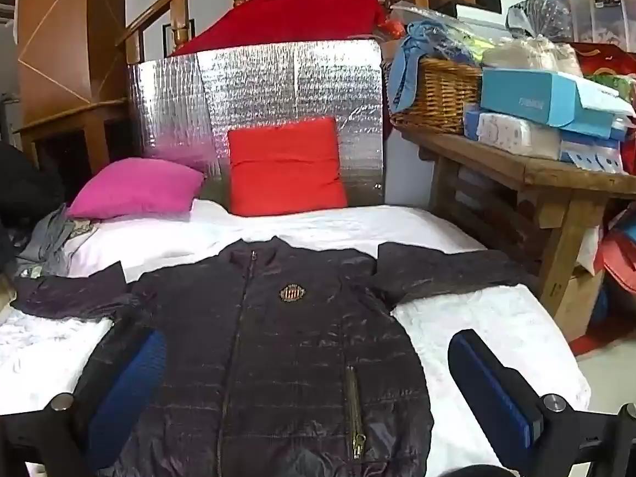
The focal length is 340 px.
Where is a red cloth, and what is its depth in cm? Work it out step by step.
Position in the image: (285, 168)
Opposite edges: (230, 173), (339, 162)
Apparent span = √((339 − 230)² + (173 − 162)²) = 110 px
Physical span ≈ 40.0 cm
Depth = focal length × physical span ÷ apparent span = 340 × 40.0 ÷ 110 = 123.6 cm
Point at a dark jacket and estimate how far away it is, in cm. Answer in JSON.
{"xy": [288, 423], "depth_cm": 36.0}
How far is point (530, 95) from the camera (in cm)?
56.7
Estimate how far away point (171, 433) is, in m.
0.35
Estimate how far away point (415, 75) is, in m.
0.85
